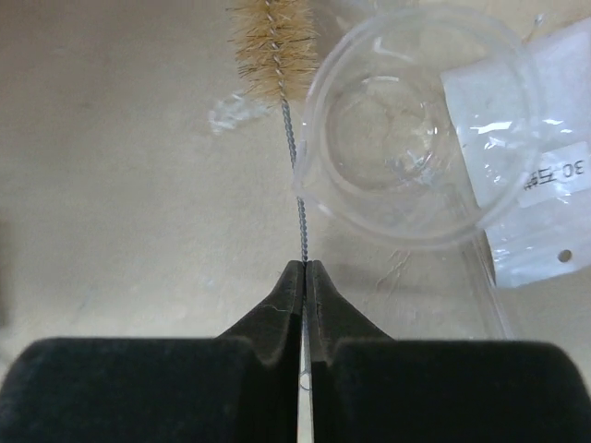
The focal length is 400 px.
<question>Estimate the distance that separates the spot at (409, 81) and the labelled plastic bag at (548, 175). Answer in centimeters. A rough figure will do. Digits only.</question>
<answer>7</answer>
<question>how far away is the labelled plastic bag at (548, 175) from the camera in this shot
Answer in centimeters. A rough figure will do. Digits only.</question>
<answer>16</answer>
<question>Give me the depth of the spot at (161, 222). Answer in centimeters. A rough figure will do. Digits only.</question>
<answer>18</answer>
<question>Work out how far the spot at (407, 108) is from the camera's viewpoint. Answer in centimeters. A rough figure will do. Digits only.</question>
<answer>16</answer>
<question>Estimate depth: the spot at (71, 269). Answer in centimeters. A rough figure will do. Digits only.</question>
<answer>18</answer>
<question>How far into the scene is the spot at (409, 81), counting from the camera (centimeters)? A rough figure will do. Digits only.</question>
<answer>16</answer>
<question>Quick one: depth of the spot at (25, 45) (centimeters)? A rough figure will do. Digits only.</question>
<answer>16</answer>
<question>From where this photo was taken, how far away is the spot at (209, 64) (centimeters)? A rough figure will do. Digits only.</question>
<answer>16</answer>
